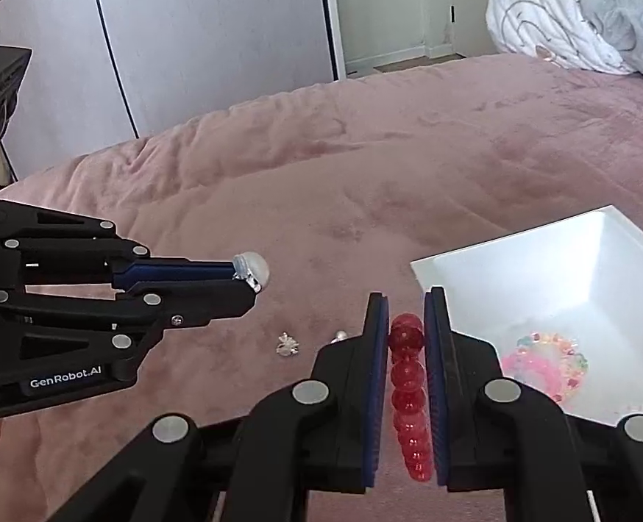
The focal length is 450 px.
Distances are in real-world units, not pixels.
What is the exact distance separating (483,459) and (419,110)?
690mm

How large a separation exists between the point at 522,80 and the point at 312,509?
2.544ft

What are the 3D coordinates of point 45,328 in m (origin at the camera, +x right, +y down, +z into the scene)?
(-0.097, 0.027, 0.136)

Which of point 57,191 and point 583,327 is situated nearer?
point 583,327

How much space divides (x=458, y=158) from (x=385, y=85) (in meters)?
0.245

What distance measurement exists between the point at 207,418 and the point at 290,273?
0.591 ft

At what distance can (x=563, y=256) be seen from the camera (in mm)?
345

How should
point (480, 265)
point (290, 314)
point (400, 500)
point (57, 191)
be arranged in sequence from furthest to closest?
1. point (57, 191)
2. point (290, 314)
3. point (480, 265)
4. point (400, 500)

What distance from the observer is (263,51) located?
1706 mm

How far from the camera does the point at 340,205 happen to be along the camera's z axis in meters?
0.549

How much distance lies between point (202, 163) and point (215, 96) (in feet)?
4.171

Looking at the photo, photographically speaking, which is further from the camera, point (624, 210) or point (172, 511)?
point (624, 210)

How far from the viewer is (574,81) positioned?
2.359 ft

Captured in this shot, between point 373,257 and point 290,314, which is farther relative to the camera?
point 373,257

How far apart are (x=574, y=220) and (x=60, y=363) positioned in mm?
358

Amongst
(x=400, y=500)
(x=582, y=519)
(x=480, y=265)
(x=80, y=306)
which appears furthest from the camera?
(x=480, y=265)

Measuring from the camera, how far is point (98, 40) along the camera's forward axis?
1.498 m

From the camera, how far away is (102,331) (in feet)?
0.505

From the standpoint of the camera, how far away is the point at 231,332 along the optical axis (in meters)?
0.432

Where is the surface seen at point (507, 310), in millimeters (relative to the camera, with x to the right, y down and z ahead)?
(161, 47, 371)

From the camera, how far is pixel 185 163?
651mm

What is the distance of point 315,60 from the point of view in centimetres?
179.5

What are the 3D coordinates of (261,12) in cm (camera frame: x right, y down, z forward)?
(-27.6, -97.0, 160.7)
